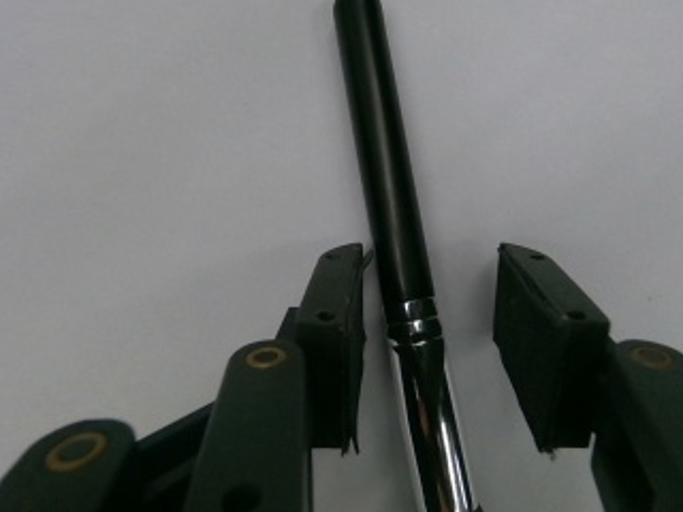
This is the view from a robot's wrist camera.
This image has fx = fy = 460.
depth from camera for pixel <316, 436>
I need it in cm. 7.4
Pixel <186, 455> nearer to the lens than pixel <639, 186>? yep
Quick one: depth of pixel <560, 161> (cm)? 10.7
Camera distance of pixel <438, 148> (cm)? 11.0
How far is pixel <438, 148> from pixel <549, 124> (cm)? 2.7
